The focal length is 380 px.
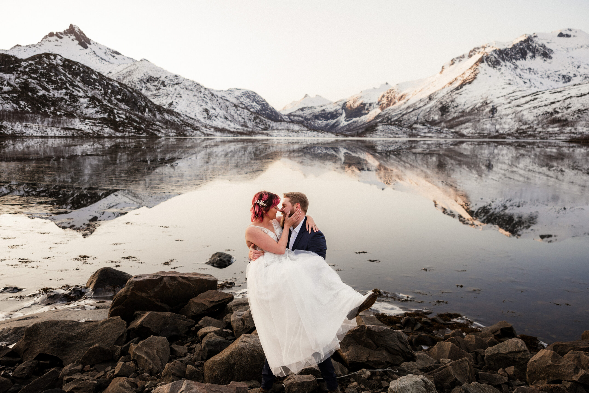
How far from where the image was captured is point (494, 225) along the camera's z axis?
655 inches

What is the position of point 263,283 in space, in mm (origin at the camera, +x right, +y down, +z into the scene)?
(-417, 1158, 5086)

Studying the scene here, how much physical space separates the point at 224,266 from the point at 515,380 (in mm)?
8045

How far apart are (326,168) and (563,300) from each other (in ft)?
102

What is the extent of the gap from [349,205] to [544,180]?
20.2 meters

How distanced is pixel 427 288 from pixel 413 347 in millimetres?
2988

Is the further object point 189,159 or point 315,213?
point 189,159

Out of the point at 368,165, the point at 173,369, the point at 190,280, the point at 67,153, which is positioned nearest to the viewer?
the point at 173,369

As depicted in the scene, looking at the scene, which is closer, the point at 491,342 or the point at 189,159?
the point at 491,342

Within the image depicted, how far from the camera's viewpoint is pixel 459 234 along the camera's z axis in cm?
1495

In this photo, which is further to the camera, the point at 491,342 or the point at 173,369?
the point at 491,342

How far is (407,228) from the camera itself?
15.8m

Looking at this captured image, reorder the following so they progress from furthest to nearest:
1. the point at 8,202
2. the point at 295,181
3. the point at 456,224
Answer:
the point at 295,181 → the point at 8,202 → the point at 456,224

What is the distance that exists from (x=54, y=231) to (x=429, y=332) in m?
13.7

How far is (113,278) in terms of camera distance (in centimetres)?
1005

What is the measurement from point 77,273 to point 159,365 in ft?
20.6

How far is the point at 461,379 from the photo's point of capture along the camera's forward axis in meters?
5.70

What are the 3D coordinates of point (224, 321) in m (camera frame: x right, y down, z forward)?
(-1.48, 2.63, 8.04)

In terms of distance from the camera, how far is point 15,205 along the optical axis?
18750 mm

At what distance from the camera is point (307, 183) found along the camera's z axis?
28594 millimetres

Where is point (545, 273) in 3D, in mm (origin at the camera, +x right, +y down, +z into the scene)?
(7277, 2218, 11086)

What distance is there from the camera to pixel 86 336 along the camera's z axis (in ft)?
22.5

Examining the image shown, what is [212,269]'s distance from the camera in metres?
11.5
